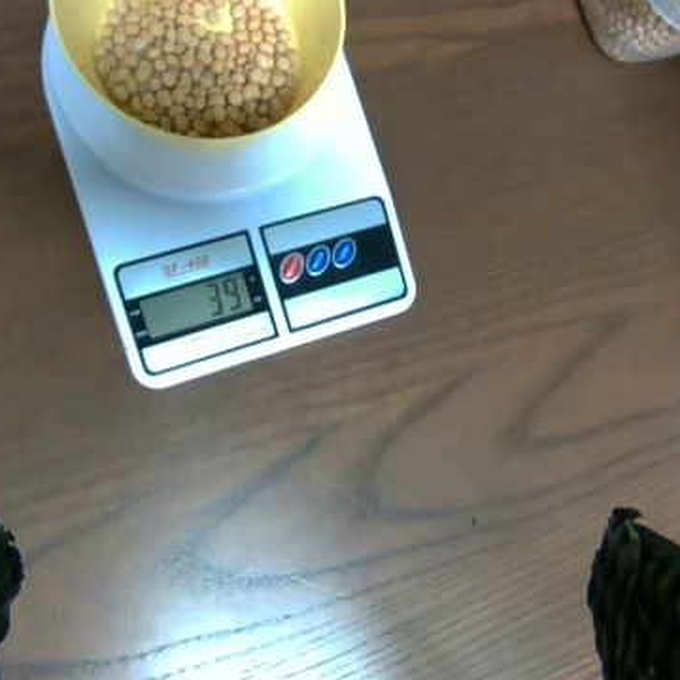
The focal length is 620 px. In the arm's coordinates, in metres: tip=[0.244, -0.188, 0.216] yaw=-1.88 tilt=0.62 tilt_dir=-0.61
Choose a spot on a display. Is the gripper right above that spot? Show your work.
Display: at (212, 301)
Going straight down, the gripper lands at: (214, 463)
Offset right in the image ~ -0.005 m
Offset up in the image ~ 0.080 m
Image right, in the arm's axes = (cos(yaw), sin(yaw)) = (cos(-1.88), sin(-1.88)) = (-0.304, -0.953)
Image up, in the arm's axes = (-sin(yaw), cos(yaw)) = (0.953, -0.304)
Move = offset right * image right + offset up * image up = -0.005 * (-0.304, -0.953) + 0.080 * (0.953, -0.304) = (0.078, -0.020) m
Target = tip + move = (0.244, -0.188) + (0.078, -0.020) = (0.322, -0.208) m
Length of the move = sqrt(0.078**2 + (-0.020)**2) = 0.081 m
Lined up (within 0.02 m)? 0.081 >= 0.02, so no
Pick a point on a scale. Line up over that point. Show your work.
Scale: at (250, 274)
Going straight down, the gripper lands at: (214, 463)
Offset right in the image ~ 0.013 m
Offset up in the image ~ 0.094 m
Image right, in the arm's axes = (cos(yaw), sin(yaw)) = (cos(-1.88), sin(-1.88)) = (-0.304, -0.953)
Image up, in the arm's axes = (-sin(yaw), cos(yaw)) = (0.953, -0.304)
Move = offset right * image right + offset up * image up = 0.013 * (-0.304, -0.953) + 0.094 * (0.953, -0.304) = (0.086, -0.041) m
Target = tip + move = (0.244, -0.188) + (0.086, -0.041) = (0.330, -0.229) m
Length of the move = sqrt(0.086**2 + (-0.041)**2) = 0.095 m
Lined up before the move (within 0.02 m)? 0.095 >= 0.02, so no
